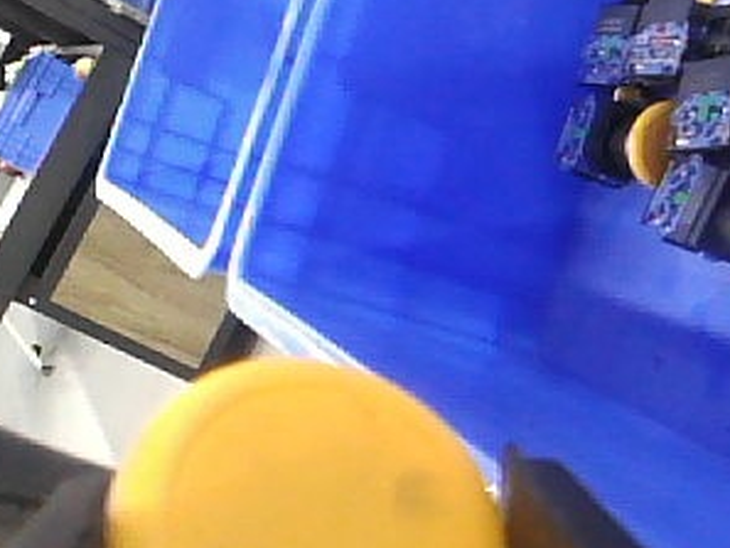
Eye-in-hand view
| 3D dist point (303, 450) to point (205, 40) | 92.8 cm. |
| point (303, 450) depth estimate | 11.6 cm. |
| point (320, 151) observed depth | 55.7 cm. |
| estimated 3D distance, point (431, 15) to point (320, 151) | 8.2 cm. |
